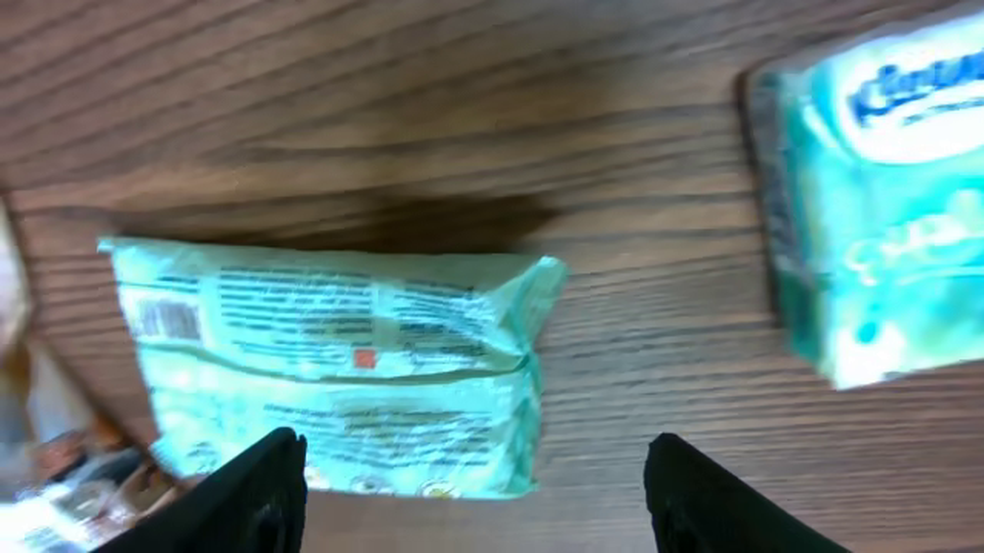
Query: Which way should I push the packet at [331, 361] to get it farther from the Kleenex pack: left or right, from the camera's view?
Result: left
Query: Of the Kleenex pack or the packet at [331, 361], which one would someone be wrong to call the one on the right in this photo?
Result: the packet
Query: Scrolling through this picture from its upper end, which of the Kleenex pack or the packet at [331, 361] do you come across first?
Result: the Kleenex pack
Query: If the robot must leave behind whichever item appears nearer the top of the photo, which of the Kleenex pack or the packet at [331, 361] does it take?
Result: the packet
